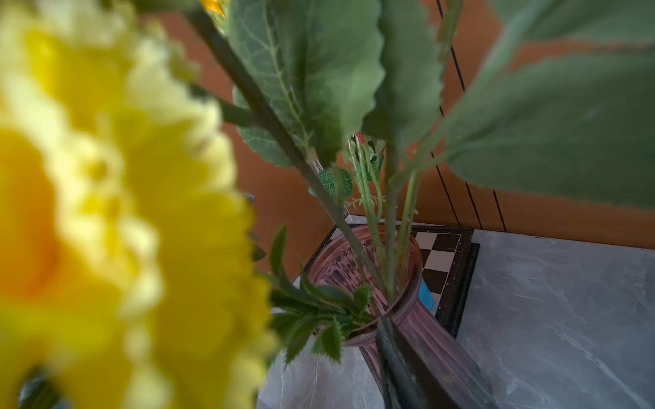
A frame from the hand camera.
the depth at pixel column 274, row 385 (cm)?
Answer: 39.1 cm
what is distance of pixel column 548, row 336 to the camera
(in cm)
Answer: 25.0 cm
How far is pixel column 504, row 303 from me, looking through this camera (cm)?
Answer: 29.6 cm
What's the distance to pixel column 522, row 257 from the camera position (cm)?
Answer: 32.6 cm
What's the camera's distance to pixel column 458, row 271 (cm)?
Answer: 32.5 cm
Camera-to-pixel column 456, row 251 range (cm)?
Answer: 34.9 cm
